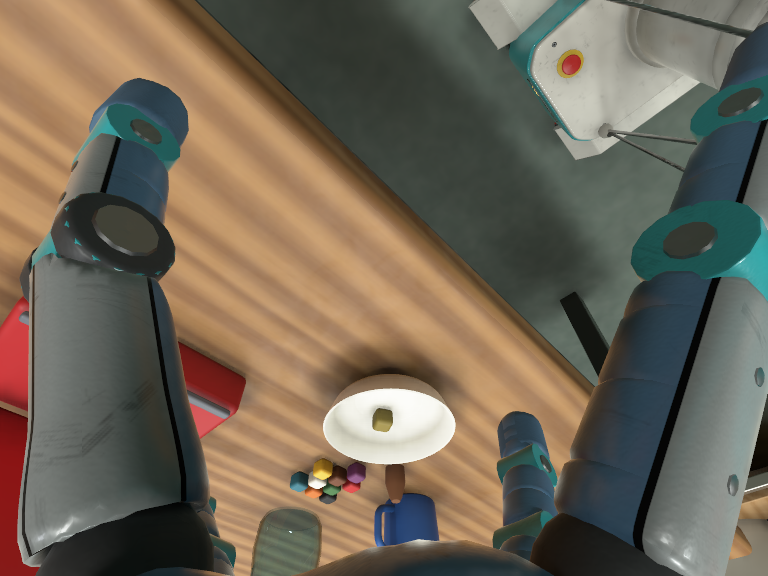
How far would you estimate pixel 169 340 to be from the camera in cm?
5.6

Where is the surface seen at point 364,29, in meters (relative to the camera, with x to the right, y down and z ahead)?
(-0.043, -0.576, 0.949)

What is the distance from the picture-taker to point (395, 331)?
44.9 cm

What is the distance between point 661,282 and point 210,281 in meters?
0.404

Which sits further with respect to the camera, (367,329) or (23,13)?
(367,329)

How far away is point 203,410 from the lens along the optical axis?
0.450 m

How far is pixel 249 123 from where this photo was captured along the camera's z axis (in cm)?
31.3

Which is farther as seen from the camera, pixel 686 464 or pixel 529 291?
pixel 529 291

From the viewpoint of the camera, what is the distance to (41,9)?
26.7 cm

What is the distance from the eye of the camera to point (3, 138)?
0.318m

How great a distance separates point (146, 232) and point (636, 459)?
0.068 m

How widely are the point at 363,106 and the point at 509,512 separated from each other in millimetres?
1069

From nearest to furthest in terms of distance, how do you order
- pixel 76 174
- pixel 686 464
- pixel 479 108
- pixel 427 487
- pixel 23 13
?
1. pixel 686 464
2. pixel 76 174
3. pixel 23 13
4. pixel 427 487
5. pixel 479 108

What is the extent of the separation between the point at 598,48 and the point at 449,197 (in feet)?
1.697

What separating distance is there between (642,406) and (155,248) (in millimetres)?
66

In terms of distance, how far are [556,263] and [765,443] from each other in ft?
5.487

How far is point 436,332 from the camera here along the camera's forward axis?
451mm

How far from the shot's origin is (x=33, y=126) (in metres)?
0.312

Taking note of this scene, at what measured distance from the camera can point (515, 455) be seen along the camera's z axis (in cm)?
13.6

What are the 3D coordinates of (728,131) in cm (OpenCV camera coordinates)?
(5.1, -2.3, 6.3)

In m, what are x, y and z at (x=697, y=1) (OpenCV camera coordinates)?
(0.429, -0.392, 0.582)

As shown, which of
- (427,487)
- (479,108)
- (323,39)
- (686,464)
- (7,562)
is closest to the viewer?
(686,464)

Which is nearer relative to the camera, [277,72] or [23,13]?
[23,13]
